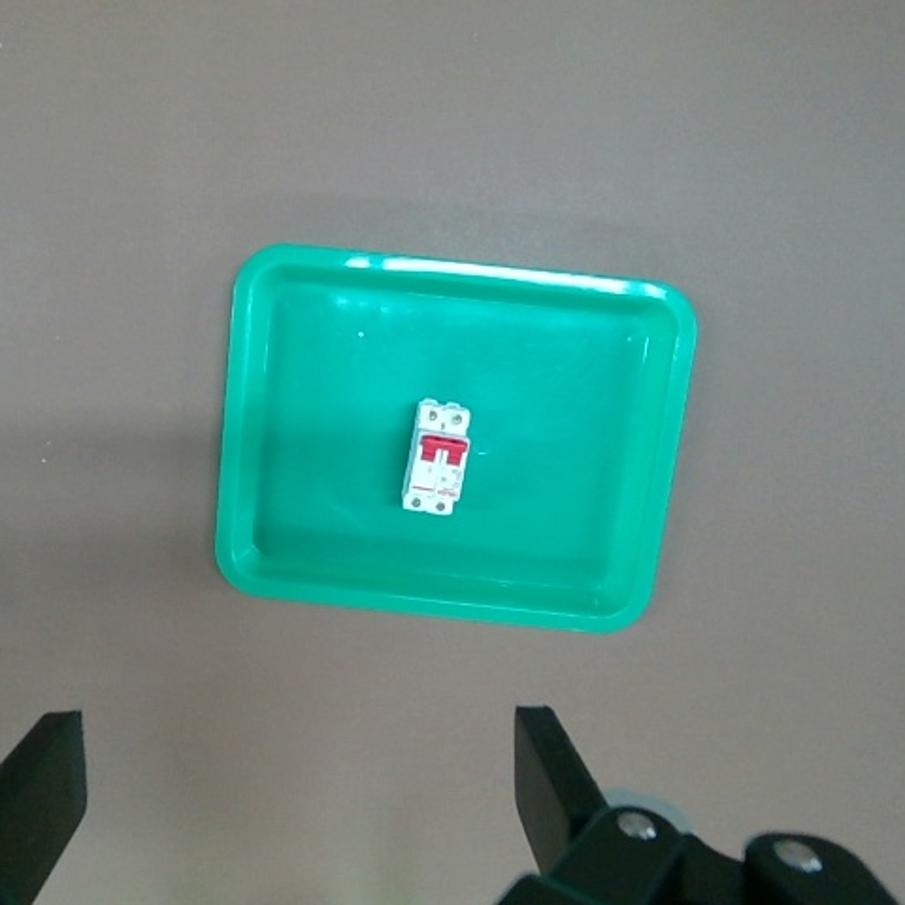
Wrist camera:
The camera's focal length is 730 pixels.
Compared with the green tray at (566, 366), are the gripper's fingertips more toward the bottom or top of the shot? The gripper's fingertips are nearer the bottom of the shot than the green tray at (566, 366).
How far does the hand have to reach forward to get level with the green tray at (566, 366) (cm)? That'd be 39.4 centimeters.
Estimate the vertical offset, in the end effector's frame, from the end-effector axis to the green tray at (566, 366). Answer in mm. You'd move 81 millimeters up.
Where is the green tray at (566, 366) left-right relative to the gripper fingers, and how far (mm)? Approximately 179 millimeters to the right.
